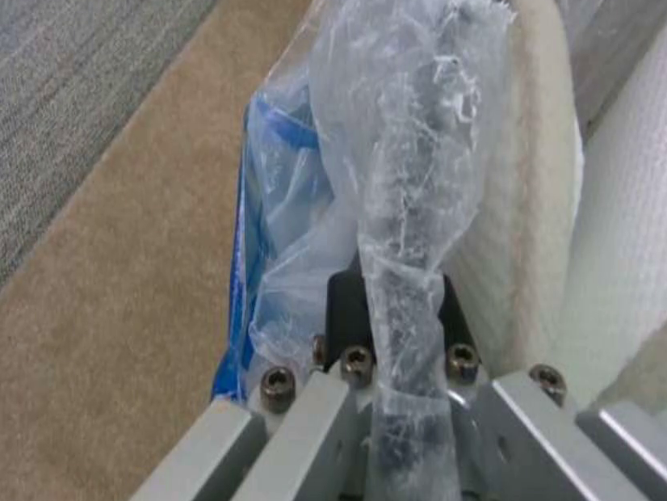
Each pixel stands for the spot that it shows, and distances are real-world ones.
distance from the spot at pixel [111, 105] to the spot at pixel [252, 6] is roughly 299 mm
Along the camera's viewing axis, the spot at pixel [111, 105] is 546 mm out.
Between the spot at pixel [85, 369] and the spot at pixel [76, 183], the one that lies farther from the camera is the spot at pixel [76, 183].
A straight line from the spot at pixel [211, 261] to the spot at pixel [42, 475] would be 219 mm long.
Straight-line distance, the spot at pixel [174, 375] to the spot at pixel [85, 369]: 83 mm.
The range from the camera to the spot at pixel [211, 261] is 474 mm.
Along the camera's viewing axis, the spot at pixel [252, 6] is 725 mm out.
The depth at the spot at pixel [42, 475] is 342 mm.
